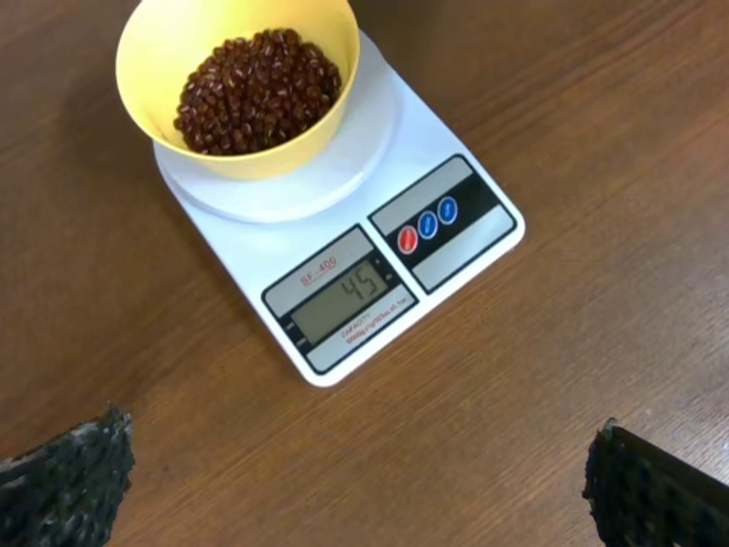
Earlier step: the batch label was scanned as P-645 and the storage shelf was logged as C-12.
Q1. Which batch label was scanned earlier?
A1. Batch label P-645

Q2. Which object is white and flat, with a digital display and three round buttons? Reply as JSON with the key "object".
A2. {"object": "kitchen scale"}

Q3. Not the pixel distance, the real one: how far is the scale at pixel (334, 242) from the spot at pixel (394, 313)? I need it in mm. A rough figure will do. Just the number.
A3. 52

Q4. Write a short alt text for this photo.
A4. A yellow bowl of small reddish-brown pieces sits on a white digital scale on a brown wood-grain surface.

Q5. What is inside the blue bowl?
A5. The bowl is yellow, not blue, and it holds small, shiny reddish-brown beads or beans.

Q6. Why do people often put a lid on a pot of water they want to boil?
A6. A lid traps heat and steam, so the water boils sooner.

Q7. What's the range from the camera to the bowl at pixel (240, 87)? I need it in mm. A rough figure will do. Just the number.
A7. 274

